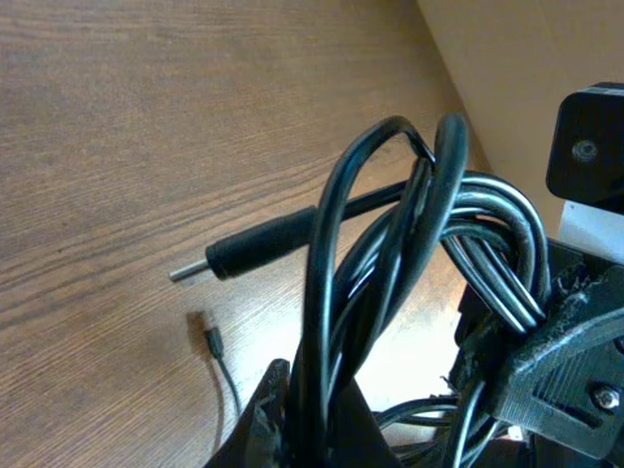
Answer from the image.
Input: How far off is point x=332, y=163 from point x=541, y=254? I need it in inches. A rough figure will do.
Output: around 15 in
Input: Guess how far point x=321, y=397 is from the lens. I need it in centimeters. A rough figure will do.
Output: around 8 cm
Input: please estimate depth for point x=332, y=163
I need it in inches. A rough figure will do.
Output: around 19 in
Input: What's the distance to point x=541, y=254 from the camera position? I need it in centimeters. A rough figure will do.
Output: around 12 cm
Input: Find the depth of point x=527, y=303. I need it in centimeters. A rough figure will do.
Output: around 12 cm
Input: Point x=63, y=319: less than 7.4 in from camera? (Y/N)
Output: N
